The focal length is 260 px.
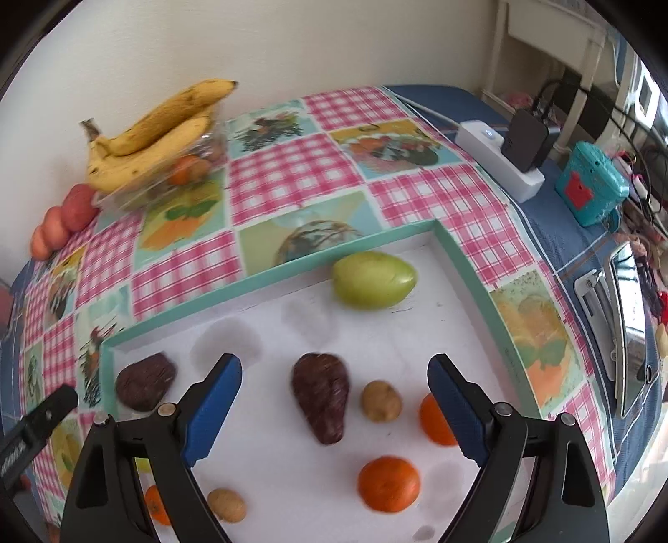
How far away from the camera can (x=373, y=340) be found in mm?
158

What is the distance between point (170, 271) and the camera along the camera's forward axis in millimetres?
189

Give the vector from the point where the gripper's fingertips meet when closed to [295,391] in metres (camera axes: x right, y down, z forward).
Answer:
(-0.021, 0.019, -0.001)

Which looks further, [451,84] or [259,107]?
[451,84]

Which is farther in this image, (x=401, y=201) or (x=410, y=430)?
(x=401, y=201)

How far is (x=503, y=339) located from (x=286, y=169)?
0.229 m

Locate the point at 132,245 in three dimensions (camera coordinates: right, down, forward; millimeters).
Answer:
(-212, -44, 208)

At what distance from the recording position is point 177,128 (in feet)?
0.641

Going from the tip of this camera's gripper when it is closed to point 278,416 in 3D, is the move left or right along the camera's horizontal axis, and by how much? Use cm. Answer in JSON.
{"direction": "left", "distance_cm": 3.5}

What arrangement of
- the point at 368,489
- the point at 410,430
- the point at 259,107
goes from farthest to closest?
the point at 259,107, the point at 410,430, the point at 368,489

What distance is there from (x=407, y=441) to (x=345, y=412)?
0.045 m

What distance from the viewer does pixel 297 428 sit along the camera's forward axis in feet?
0.449

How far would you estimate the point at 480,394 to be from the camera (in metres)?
0.073

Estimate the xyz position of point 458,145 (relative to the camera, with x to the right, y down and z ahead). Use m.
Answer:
(0.147, -0.167, 0.241)

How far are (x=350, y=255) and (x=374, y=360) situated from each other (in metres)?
0.067

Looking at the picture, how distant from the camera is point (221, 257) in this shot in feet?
0.622

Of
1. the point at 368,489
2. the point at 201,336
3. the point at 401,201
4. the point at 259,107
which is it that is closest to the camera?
the point at 368,489

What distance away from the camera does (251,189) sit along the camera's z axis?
0.218m

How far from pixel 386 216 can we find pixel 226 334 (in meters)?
0.149

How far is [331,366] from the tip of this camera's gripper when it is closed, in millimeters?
5

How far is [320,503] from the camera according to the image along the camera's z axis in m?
0.114

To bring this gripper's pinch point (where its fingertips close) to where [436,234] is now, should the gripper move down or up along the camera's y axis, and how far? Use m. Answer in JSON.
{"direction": "up", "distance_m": 0.073}

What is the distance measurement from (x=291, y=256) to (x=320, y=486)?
0.521 ft

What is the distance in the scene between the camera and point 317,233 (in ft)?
0.629

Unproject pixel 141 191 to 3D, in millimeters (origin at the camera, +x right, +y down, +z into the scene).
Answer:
(-204, -102, 202)

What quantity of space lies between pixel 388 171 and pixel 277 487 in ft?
0.850

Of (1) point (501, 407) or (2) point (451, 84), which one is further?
(2) point (451, 84)
